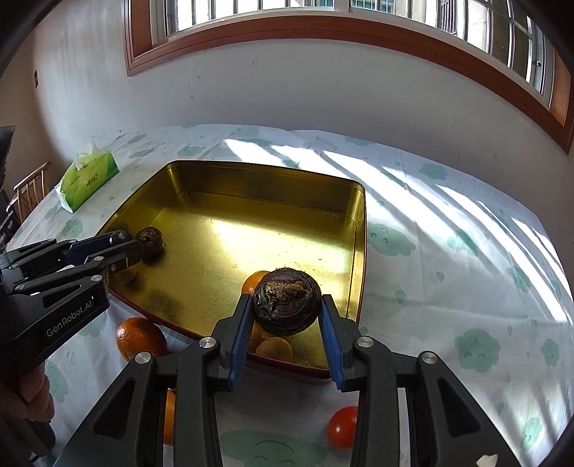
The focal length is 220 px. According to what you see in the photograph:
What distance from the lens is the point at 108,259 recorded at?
0.371 ft

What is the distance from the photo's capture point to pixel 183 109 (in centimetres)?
58.2

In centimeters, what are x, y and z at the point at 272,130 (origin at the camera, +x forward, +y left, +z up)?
(41.4, 2.8, 23.3)

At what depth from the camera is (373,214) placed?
0.247 m

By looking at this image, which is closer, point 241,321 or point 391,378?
point 391,378

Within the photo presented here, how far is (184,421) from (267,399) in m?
0.102

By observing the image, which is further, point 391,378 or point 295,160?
point 295,160

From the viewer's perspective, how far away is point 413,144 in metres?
0.450

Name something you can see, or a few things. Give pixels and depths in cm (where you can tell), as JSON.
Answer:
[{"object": "green tissue pack", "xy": [88, 178]}, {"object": "red tomato", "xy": [343, 428], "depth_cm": 9.1}, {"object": "gold metal tin", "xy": [251, 180], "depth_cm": 23.8}, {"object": "dark round water chestnut", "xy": [286, 302]}]

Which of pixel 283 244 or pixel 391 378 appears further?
pixel 283 244

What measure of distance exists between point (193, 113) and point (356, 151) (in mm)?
553

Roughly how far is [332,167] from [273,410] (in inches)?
12.26

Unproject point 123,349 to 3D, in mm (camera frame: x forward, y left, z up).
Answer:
(109, 112, -73)

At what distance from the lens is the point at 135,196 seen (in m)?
0.199

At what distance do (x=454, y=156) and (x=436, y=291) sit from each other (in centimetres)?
46.9

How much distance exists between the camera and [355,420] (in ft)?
0.303

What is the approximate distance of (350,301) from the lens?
16.5 centimetres

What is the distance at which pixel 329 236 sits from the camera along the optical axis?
22.2cm
